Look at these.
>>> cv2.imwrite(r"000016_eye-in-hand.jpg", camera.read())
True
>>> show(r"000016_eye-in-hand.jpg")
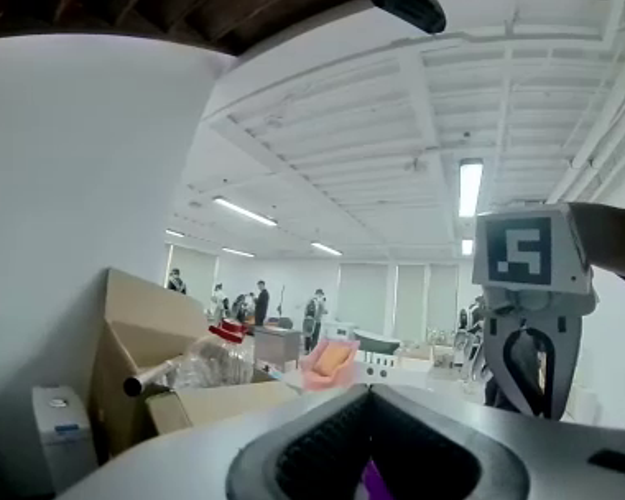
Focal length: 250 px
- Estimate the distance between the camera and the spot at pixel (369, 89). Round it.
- About 1.6 m
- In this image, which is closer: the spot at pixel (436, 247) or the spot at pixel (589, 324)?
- The spot at pixel (589, 324)
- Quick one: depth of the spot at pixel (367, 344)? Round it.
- About 4.9 m
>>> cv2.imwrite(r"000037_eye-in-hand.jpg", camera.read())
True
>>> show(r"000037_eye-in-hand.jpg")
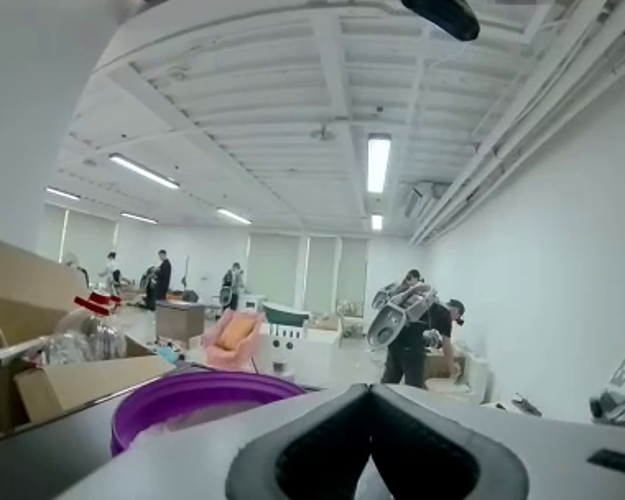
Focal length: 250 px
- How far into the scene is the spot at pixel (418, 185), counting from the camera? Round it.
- About 3.2 m
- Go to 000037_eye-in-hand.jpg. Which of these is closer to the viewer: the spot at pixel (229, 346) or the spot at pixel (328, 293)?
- The spot at pixel (229, 346)
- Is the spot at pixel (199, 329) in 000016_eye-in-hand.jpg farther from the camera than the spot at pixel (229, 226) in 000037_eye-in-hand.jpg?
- No
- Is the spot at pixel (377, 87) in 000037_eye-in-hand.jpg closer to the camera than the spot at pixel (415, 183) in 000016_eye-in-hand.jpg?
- Yes
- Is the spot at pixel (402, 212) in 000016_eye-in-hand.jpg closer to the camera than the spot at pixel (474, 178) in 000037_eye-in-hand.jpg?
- No
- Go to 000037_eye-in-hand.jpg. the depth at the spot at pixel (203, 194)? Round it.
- About 4.6 m
